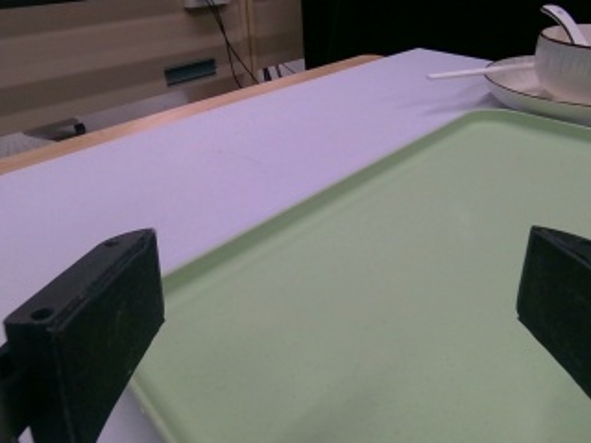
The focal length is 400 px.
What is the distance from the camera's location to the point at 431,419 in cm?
14.7

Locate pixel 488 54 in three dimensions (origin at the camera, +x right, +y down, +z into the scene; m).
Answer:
(0.459, -0.398, 0.949)

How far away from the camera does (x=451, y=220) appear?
0.820 ft

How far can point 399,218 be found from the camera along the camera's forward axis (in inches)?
10.03

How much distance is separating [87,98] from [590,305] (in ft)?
4.745

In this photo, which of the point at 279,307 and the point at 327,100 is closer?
the point at 279,307

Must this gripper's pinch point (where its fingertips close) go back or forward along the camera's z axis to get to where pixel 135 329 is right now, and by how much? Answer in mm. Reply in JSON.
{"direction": "back", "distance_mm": 33}

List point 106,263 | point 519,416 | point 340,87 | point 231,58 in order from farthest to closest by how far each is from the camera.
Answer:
point 231,58 > point 340,87 > point 519,416 > point 106,263

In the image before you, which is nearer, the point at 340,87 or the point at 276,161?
the point at 276,161

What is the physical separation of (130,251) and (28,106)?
4.514 ft

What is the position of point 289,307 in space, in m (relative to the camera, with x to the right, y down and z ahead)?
(-0.003, 0.042, 0.197)

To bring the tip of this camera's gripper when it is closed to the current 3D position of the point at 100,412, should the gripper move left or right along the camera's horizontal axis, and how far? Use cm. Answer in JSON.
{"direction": "left", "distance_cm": 4.3}

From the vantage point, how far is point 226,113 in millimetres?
431

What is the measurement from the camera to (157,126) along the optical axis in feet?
1.476

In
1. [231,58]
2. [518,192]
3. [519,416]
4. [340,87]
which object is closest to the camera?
[519,416]

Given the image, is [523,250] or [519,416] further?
[523,250]

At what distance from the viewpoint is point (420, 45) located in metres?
1.097

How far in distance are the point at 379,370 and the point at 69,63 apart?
4.450 ft

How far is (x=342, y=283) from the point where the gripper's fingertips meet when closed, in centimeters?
10.0

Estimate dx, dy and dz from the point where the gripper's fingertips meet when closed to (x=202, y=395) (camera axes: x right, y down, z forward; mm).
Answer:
(-47, 62, 46)

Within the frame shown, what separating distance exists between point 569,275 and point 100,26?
1417 mm

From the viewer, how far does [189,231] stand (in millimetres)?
255

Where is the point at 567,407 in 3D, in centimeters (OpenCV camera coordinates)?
(10.2, 7.0, 14.9)

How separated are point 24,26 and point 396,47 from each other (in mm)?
1035

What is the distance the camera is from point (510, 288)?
20.1 cm

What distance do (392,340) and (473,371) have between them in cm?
3.4

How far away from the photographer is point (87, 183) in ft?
1.028
